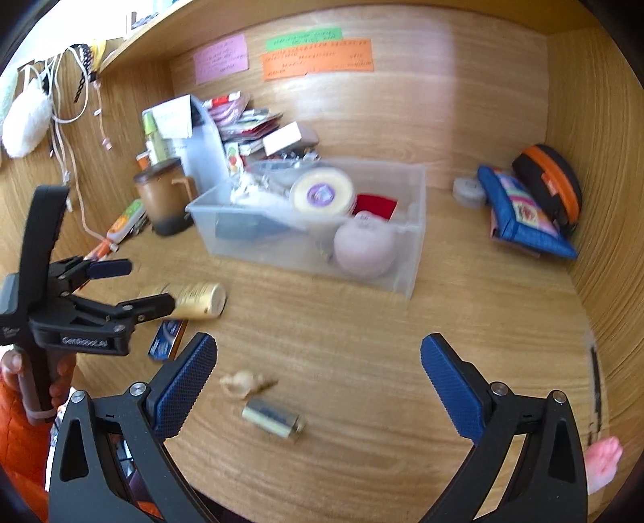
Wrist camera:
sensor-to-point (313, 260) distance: 244 mm
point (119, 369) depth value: 174 mm
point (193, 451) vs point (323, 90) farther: point (323, 90)
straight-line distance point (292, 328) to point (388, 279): 97 mm
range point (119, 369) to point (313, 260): 233 mm
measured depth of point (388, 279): 221 mm
